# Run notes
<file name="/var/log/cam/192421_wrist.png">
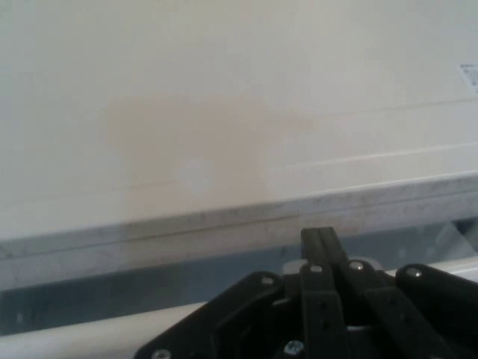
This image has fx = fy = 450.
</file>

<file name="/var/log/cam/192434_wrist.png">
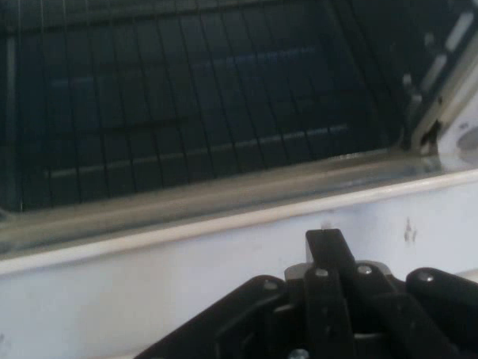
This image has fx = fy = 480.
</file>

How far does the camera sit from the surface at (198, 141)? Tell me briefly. 47.0 cm or so.
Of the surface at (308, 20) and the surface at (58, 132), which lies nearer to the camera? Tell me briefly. The surface at (58, 132), it seems.
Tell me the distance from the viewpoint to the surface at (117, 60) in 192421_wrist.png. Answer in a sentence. I'd estimate 28.4 cm.
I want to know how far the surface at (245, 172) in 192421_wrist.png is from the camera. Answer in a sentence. The surface at (245, 172) in 192421_wrist.png sits about 23.9 cm away.
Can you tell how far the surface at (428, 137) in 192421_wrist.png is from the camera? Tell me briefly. 25.9 cm from the camera.
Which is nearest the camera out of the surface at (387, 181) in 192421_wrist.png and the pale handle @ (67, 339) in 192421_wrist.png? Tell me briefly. The pale handle @ (67, 339) in 192421_wrist.png, I think.
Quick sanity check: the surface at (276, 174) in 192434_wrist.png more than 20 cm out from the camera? yes
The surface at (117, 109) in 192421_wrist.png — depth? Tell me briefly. Roughly 26.1 cm.
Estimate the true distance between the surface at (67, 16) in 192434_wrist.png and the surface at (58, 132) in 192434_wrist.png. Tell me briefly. About 15.3 cm apart.
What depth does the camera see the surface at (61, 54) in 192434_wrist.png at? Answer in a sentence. Its depth is about 51.0 cm.
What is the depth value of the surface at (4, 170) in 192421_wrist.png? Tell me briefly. 23.3 cm or so.
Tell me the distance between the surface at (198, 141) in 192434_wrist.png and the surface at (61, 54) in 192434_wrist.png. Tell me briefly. Around 17.9 cm.
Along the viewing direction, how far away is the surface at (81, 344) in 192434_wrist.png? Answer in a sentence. The depth is 38.3 cm.
